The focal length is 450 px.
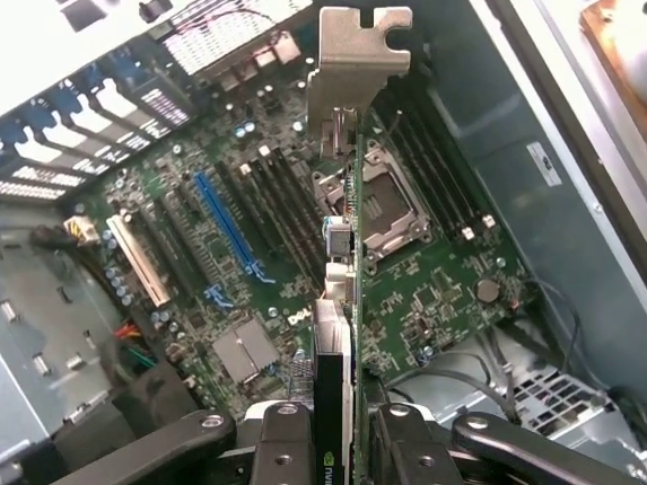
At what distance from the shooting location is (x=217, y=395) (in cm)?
39.0

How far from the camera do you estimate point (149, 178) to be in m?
0.385

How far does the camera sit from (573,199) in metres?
0.270

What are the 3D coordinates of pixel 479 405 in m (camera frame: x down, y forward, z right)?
(0.115, 0.314, 0.110)

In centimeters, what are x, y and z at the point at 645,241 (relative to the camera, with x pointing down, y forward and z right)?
(0.0, 24.3, 17.5)

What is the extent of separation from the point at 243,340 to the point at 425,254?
174 mm

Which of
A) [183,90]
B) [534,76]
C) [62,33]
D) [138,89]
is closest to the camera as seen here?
[534,76]

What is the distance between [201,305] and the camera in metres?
0.388

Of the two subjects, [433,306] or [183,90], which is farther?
[433,306]

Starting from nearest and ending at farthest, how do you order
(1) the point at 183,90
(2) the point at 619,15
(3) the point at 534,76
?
1. (3) the point at 534,76
2. (1) the point at 183,90
3. (2) the point at 619,15

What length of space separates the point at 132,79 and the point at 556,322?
1.271ft

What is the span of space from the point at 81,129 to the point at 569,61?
1.387 ft

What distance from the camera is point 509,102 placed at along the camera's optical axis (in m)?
0.277

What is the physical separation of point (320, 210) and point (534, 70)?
0.198 m

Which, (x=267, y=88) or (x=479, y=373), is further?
(x=479, y=373)

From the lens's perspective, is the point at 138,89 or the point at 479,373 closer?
the point at 138,89

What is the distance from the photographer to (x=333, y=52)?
0.112m

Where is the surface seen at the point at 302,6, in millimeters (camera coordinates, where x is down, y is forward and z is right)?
(-184, 341, -17)

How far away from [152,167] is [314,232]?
0.153 m

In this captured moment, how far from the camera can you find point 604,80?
16.48 inches

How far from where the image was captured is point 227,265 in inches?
15.22

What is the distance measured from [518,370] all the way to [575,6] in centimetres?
34.6

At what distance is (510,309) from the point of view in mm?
383
